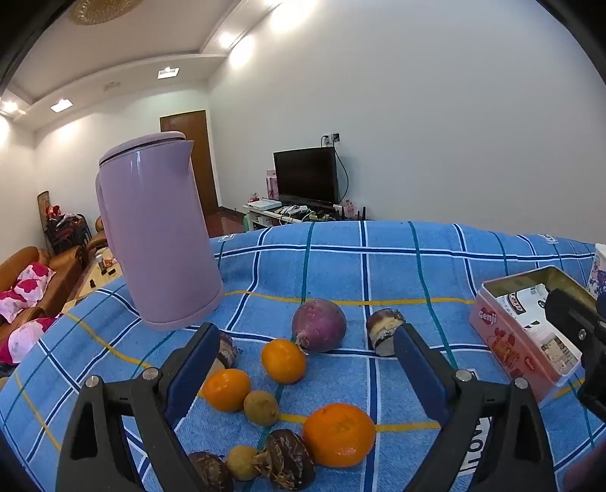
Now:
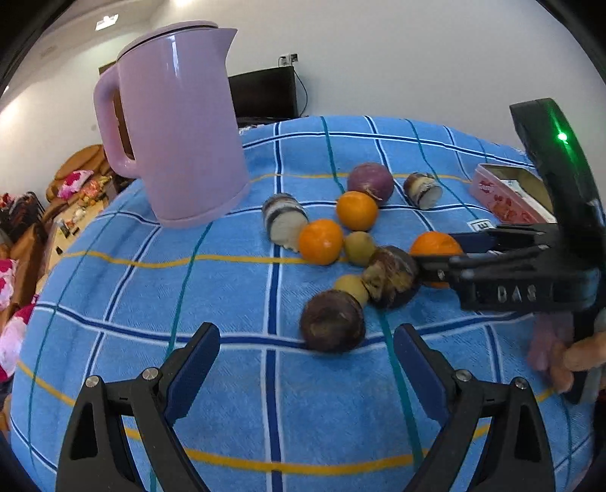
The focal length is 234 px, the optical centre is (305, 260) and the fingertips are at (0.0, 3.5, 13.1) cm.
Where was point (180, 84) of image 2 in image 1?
[147, 198]
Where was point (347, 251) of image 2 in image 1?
[245, 408]
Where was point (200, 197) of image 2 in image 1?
[167, 307]
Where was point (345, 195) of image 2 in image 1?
[273, 343]
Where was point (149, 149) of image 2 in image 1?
[124, 257]
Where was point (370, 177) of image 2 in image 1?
[308, 323]
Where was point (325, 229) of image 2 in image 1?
[229, 382]
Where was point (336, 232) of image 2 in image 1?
[241, 386]
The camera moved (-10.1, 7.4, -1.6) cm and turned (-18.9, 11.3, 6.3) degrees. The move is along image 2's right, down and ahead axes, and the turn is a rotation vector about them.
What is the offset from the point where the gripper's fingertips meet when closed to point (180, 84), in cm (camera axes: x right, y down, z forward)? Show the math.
Match in image 1: (147, 198)
Lens distortion: too large to triangulate
Depth: about 14.7 cm
Right of the camera: about -11.7 cm
Down from the camera: about -16.6 cm
From the fingertips = (right, down, depth) - fingertips = (-11.7, -16.6, 14.7) - (0.0, 3.5, 13.1) = (-11.7, -20.1, 1.6) cm
If I closed now, would that point be between the fingertips? no
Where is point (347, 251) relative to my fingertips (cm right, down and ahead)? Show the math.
Match in image 1: (245, 408)
Lens distortion: noticeable, but triangulation still works here
Corrected for the turn = (245, 408) rotated by (18.9, -11.3, -6.3) degrees = (217, 329)
Shift in x = 217 - 347 = -130 px
Pixels from centre = 217 - 305 = -88 px
Depth = (focal length * move right - pixels from centre * move ahead) / shift = (234 * (-10.1) - (-88) * (-1.6)) / (-130) = (-2363.4 - 140.8) / (-130) = -2504.2 / (-130) = 19.3 cm
Right of the camera = (x - centre x) * depth / focal length = (347 - 305) * 19.3 / 234 = 3.5 cm
Down from the camera = (y - centre y) * depth / focal length = (251 - 260) * 19.3 / 234 = -0.7 cm
From the fingertips = (right, down, depth) - fingertips = (3.5, -0.7, 19.3) - (0.0, 3.5, 13.1) = (3.5, -4.2, 6.2) cm
If I closed now, would that point be between the fingertips? no
